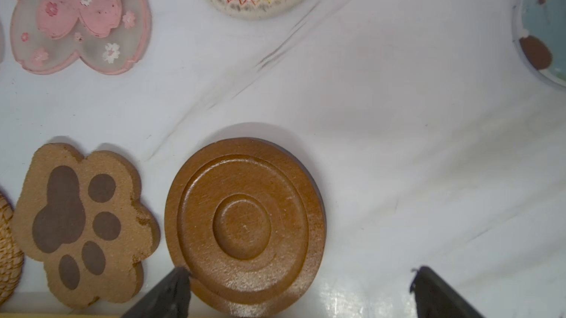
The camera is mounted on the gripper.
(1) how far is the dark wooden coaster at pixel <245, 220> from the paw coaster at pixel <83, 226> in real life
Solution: roughly 12.9 centimetres
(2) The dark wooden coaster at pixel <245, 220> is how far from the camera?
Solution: roughly 16.6 centimetres
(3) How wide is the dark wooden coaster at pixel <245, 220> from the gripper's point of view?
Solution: roughly 10.8 centimetres
